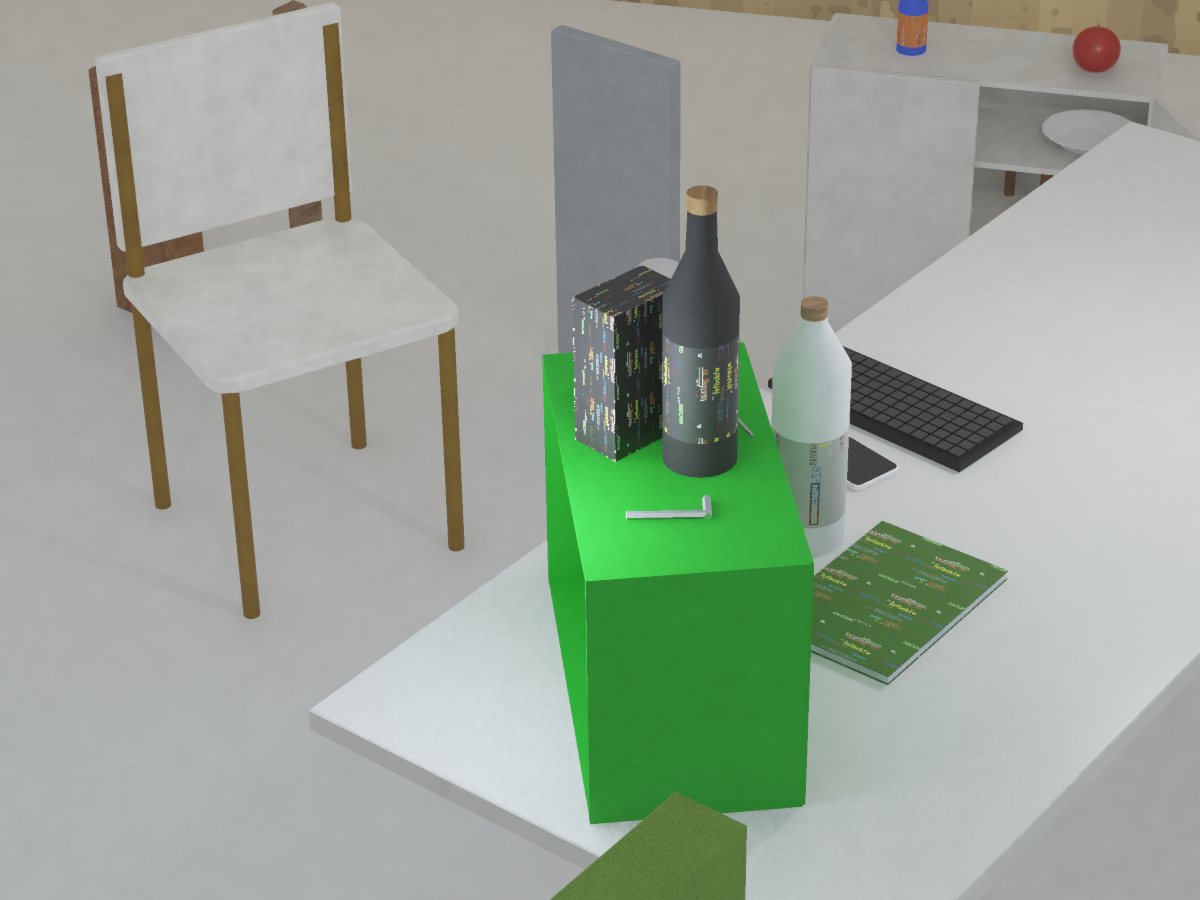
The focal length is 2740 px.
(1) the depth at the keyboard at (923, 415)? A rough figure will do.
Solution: approx. 3.4 m
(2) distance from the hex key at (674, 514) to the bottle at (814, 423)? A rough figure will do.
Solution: approx. 0.4 m
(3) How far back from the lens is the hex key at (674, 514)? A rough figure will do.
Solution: approx. 2.7 m
